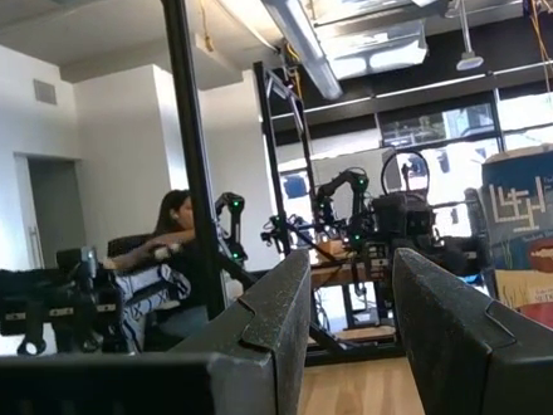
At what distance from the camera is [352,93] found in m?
4.328

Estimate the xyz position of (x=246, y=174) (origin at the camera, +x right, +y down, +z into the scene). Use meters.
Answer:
(-0.285, -0.338, 4.225)

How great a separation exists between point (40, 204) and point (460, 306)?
13.855ft

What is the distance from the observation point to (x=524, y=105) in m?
3.795

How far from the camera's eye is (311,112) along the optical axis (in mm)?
4459

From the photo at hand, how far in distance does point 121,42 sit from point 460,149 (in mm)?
3326

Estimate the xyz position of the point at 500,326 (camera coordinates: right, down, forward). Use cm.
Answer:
(3.6, 1.9, 6.2)

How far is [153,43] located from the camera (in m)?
3.822

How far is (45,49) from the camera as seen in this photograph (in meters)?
3.724

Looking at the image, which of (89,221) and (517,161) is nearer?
(517,161)

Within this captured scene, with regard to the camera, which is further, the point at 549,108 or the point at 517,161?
the point at 549,108

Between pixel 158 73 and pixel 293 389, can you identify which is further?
pixel 158 73

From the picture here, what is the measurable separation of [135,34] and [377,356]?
12.025ft

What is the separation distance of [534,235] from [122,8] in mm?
3504

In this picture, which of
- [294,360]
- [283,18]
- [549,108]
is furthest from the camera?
[549,108]

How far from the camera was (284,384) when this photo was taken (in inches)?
2.73

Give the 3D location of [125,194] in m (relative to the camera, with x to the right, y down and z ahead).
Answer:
(-1.387, -0.123, 3.983)

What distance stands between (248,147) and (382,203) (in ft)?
12.021

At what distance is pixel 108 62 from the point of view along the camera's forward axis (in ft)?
13.053

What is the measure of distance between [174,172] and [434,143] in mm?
2580

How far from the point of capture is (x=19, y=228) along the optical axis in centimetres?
346.0

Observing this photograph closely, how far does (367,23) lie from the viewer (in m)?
3.519

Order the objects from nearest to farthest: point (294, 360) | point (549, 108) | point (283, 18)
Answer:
point (294, 360) < point (283, 18) < point (549, 108)
